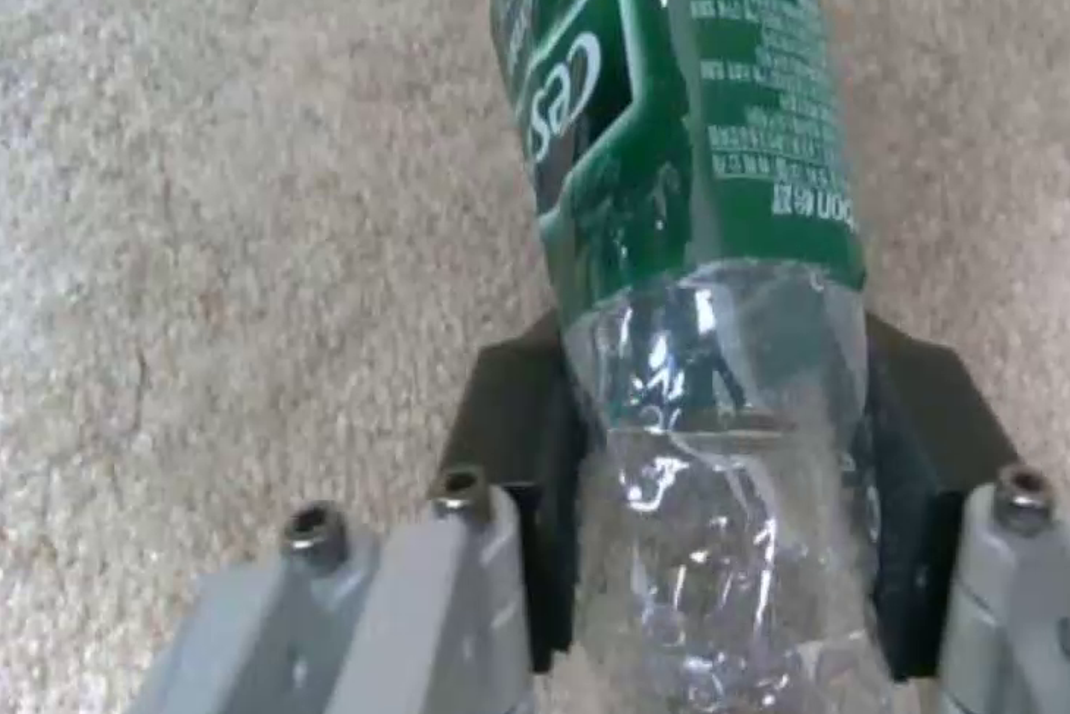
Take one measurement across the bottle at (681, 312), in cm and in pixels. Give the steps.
Real span: about 4.4 cm
Edges: (563, 328), (859, 290)
Span in the image = sqrt((859 - 563)^2 + (328 - 290)^2) = 298 px
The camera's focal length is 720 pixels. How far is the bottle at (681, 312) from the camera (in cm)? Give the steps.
Depth = focal length * real span / span in the image = 720 * 4.4 / 298 = 10.6 cm
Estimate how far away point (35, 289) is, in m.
0.175
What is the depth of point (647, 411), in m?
0.100
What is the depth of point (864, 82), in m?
0.159
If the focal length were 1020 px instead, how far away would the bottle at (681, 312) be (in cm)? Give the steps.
Depth = focal length * real span / span in the image = 1020 * 4.4 / 298 = 15.1 cm
